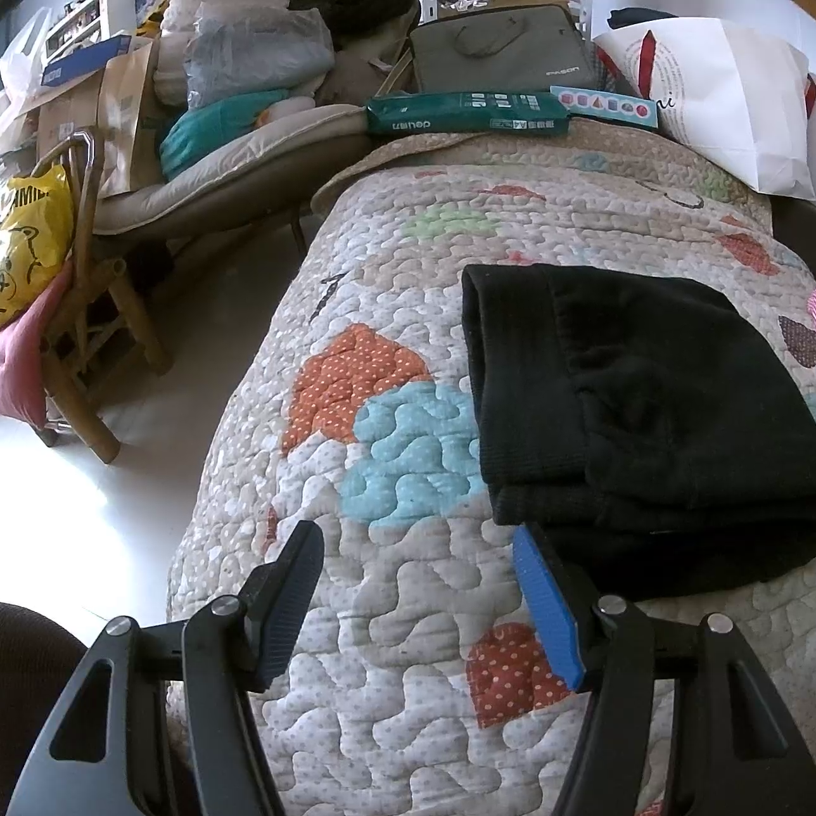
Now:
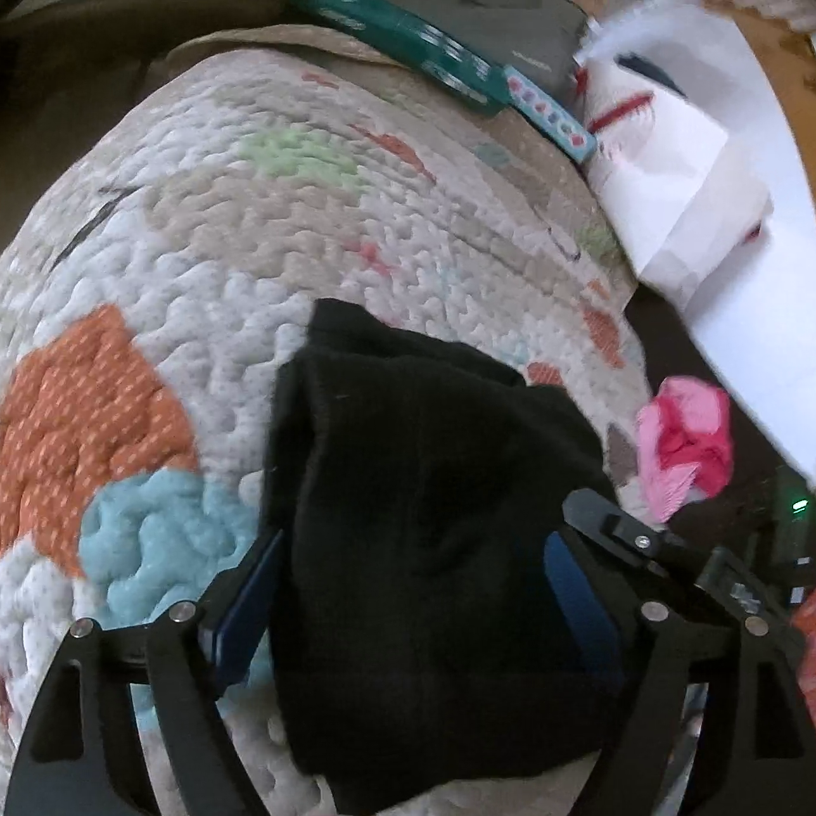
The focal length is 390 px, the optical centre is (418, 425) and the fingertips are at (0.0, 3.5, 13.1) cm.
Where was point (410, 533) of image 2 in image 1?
[561, 343]
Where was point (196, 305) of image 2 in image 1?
[410, 309]
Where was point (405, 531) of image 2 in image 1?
[558, 343]
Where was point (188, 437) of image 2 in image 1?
[421, 365]
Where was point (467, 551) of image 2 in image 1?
[610, 356]
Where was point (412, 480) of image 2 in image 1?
[552, 312]
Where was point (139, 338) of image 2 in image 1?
[380, 330]
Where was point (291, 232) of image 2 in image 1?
[456, 261]
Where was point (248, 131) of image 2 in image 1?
[400, 222]
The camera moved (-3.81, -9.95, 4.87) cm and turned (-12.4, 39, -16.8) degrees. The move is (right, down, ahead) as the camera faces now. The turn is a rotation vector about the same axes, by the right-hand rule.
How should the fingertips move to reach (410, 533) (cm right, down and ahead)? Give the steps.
Same point in image 1: (561, 343)
Lens distortion: small
With the camera's turn undone = (561, 343) rotated by (12.4, -39, 16.8) degrees = (320, 258)
Shift in y = 258 − 533 = -275 px
Pixels from centre = 258 − 425 = -167 px
Depth = (focal length × move down − pixels from centre × move ahead) / shift = (390 × (-9.95) − (-167) × 4.87) / (-275) = (-3880.5 − (-813.29)) / (-275) = -3067.21 / (-275) = 11.2 cm
Right of the camera = (x − centre x) × depth / focal length = (410 − 418) × 11.2 / 390 = -0.2 cm
Down from the camera = (y − centre y) × depth / focal length = (533 − 425) × 11.2 / 390 = 3.1 cm
From the fingertips = (right, down, depth) − fingertips = (-0.2, 3.1, 11.2) − (0.0, 3.5, 13.1) = (-0.2, -0.4, -1.9) cm
Would the fingertips close on that exact spot? yes
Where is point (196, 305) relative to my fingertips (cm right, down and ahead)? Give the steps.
Same point in image 1: (410, 309)
Lens distortion: large, but it mostly cancels out here
With the camera's turn undone = (410, 309) rotated by (12.4, -39, 16.8) degrees = (145, 112)
Shift in y = 112 − 305 = -193 px
Pixels from centre = 112 − 425 = -313 px
Depth = (focal length × move down − pixels from centre × move ahead) / shift = (390 × (-9.95) − (-313) × 4.87) / (-193) = (-3880.5 − (-1524.31)) / (-193) = -2356.19 / (-193) = 12.2 cm
Right of the camera ≈ -8.2 cm
Down from the camera ≈ -4.4 cm
From the fingertips = (right, down, depth) − fingertips = (-8.2, -4.4, 12.2) − (0.0, 3.5, 13.1) = (-8.2, -7.9, -0.9) cm
Would the fingertips close on that exact spot? no
